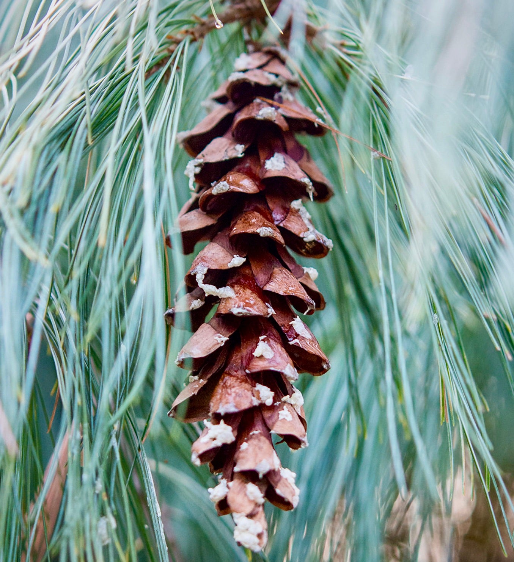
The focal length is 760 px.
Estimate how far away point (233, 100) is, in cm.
25.0
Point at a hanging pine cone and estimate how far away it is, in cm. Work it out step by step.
Location: (249, 288)
Edge pixels: (243, 544), (260, 52)
Apparent size = sqrt((260 - 243)^2 + (544 - 52)^2) = 492 px
Actual size ≈ 14.5 cm
Distance = focal length * actual size / apparent size = 760 * 14.5 / 492 = 22.4 cm
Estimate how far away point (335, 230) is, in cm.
27.9
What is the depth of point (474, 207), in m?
0.225
